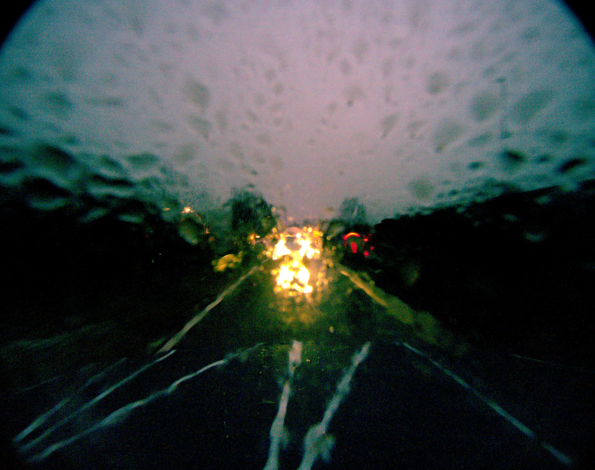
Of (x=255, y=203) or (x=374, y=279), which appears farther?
(x=255, y=203)

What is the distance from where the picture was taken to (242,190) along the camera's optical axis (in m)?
23.8

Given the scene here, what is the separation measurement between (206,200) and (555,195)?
19.7 m

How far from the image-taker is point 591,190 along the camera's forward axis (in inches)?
309

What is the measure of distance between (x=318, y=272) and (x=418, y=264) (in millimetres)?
13893

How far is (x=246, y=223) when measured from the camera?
23.9 m

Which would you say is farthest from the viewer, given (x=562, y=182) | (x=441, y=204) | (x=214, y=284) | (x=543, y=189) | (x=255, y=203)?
(x=255, y=203)

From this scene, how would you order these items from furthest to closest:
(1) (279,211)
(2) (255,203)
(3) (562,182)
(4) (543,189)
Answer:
1. (1) (279,211)
2. (2) (255,203)
3. (4) (543,189)
4. (3) (562,182)

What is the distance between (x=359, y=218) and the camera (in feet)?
34.8

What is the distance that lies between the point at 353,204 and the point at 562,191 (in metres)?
8.37

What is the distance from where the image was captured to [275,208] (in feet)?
117

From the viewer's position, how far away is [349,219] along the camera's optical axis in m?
11.1

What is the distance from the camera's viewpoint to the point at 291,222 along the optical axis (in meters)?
11.9

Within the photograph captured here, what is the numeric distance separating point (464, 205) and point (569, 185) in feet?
17.8

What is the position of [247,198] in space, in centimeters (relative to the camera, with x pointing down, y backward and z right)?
(-420, -2281, -561)

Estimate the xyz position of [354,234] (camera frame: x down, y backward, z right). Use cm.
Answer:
(-16, -1066, 285)

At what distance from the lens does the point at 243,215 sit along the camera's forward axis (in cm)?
2125

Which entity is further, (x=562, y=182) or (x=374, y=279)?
(x=562, y=182)

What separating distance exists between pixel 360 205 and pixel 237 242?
8.98 meters

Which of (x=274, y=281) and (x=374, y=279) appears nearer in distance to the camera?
(x=374, y=279)

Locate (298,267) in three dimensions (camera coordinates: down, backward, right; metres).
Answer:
(1.71, -11.88, 0.02)

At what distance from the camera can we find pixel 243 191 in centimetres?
2378

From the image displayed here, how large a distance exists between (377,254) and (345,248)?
19.7m
